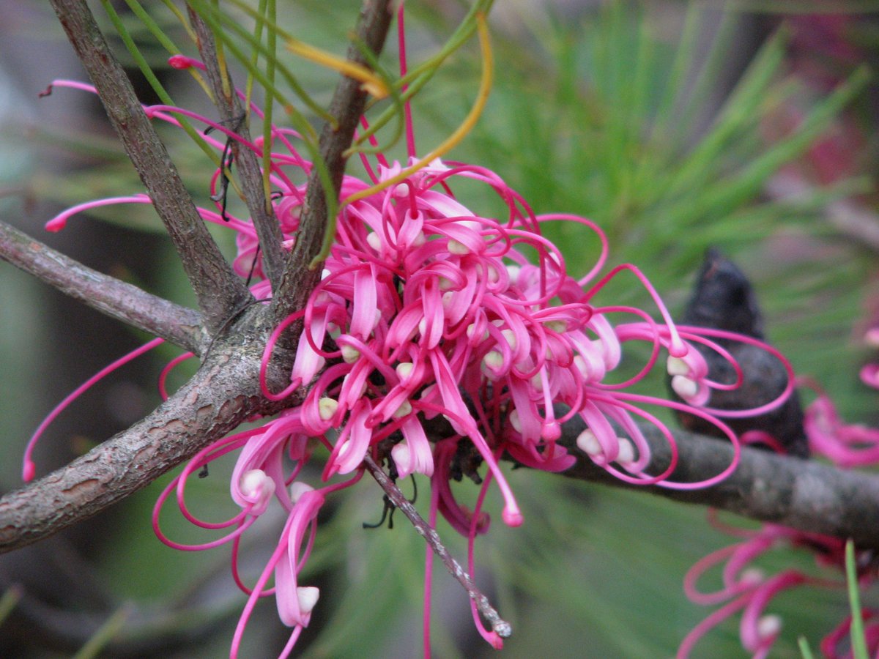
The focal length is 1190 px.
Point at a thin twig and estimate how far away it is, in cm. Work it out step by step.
Pixel: (242, 154)
Edge pixels: (189, 7), (276, 289)
Apparent size = √((276 - 189)² + (289 - 7)²) = 295 px
Real size ≈ 3.0 cm
Distance = focal length × real size / apparent size = 1190 × 3.0 / 295 = 12.1 cm
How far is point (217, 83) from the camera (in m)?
0.120
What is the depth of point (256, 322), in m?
0.127
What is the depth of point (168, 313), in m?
0.131
